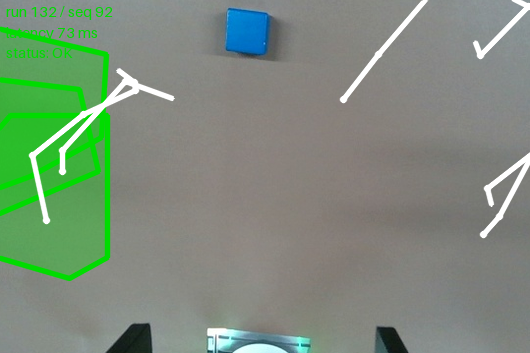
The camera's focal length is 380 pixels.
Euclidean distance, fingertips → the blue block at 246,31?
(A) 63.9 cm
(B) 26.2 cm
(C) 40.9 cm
(C) 40.9 cm
